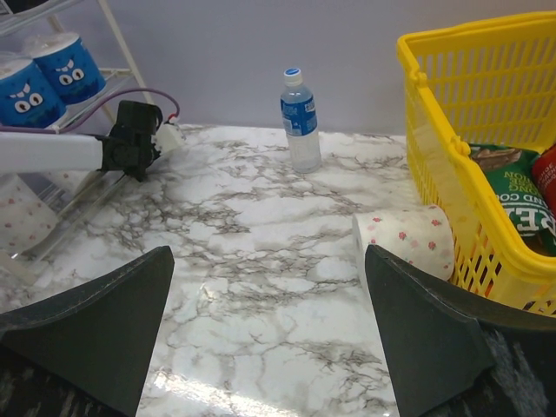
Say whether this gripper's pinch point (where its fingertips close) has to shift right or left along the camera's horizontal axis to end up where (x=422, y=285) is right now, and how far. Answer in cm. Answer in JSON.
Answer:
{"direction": "right", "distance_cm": 4.6}

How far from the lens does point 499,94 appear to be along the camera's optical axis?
22.94 inches

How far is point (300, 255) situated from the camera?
575 millimetres

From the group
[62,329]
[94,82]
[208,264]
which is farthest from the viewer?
[94,82]

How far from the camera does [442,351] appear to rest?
7.9 centimetres

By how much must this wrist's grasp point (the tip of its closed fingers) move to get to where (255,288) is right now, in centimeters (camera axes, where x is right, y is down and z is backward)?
(-3.3, 10.5, -39.5)

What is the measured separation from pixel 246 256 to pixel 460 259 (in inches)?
13.06

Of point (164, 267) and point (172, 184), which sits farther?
point (172, 184)

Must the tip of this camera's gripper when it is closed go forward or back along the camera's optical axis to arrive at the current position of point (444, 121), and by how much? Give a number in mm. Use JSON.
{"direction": "forward", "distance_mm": 230}

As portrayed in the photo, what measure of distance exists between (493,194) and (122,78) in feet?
2.488

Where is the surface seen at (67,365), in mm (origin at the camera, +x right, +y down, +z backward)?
(-49, 36, -77)

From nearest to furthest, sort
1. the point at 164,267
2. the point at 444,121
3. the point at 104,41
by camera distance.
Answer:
the point at 164,267
the point at 444,121
the point at 104,41

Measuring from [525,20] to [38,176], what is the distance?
100.1 cm

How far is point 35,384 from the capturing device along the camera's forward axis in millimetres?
68

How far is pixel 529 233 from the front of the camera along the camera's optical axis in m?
0.455

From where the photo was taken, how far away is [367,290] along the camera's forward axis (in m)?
0.497

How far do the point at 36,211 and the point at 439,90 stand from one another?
0.764 m

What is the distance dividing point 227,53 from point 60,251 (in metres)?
0.544

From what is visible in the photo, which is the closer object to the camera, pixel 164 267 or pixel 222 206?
pixel 164 267

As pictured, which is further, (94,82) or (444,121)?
(94,82)

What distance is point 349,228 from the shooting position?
1.957 ft

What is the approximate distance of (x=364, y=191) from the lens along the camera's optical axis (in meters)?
0.653

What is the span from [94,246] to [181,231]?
180mm

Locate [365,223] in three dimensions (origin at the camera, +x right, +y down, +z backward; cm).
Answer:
(11.5, 1.8, -46.1)

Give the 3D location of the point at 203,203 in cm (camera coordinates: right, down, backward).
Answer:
(-15.8, -1.4, -70.3)

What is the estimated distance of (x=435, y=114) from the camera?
392 millimetres

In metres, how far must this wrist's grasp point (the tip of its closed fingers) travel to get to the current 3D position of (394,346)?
0.063
